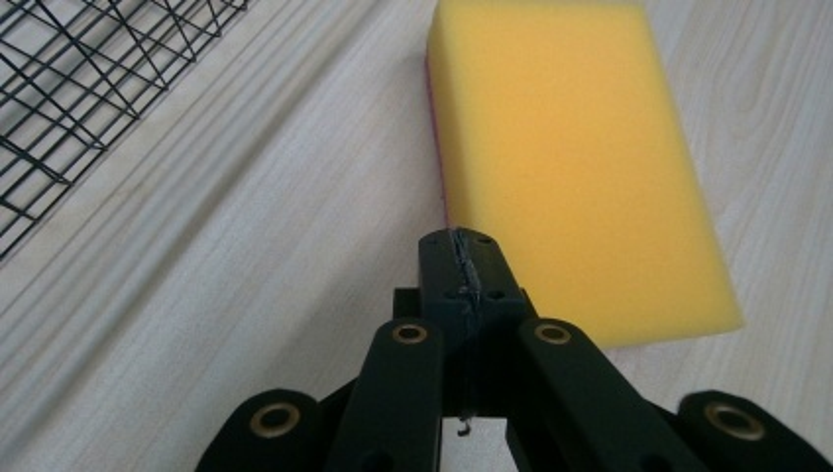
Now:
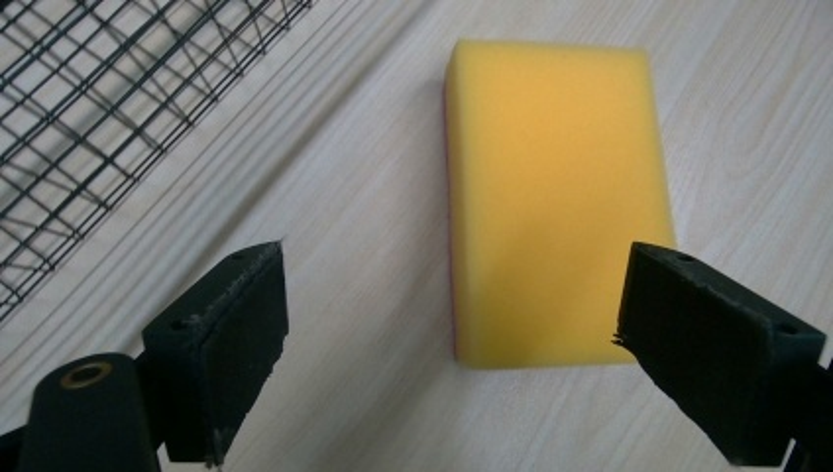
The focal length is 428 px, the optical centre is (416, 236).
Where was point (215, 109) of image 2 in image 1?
[165, 99]
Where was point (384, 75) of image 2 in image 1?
[357, 54]
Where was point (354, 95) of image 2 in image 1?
[326, 76]
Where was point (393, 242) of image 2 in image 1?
[386, 233]
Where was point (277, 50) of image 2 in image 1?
[235, 32]
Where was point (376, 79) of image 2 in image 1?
[349, 58]
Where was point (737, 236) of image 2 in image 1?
[754, 197]
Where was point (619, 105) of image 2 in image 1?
[621, 56]
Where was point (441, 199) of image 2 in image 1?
[434, 181]
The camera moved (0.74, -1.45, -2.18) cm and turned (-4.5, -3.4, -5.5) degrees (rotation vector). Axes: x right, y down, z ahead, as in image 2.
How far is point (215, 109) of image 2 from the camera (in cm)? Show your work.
In image 1: (165, 99)
Lens distortion: small
With the camera's turn undone = (165, 99) rotated by (4.5, 3.4, 5.5) degrees = (207, 43)
Disparity in y = 43 - 109 = -66 px
Pixels from centre = 43 - 236 = -193 px
Depth = (focal length * move down - pixels from centre * move ahead) / disparity = (428 * (-1.45) - (-193) * (-2.18)) / (-66) = (-620.6 - 420.74) / (-66) = -1041.34 / (-66) = 15.8 cm
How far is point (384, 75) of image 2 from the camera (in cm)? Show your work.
In image 1: (357, 54)
Lens distortion: small
With the camera's turn undone = (357, 54) rotated by (4.5, 3.4, 5.5) degrees = (401, 10)
Disparity in y = 10 - 75 = -65 px
Pixels from centre = 10 - 236 = -226 px
Depth = (focal length * move down - pixels from centre * move ahead) / disparity = (428 * (-1.45) - (-226) * (-2.18)) / (-65) = (-620.6 - 492.68) / (-65) = -1113.28 / (-65) = 17.1 cm
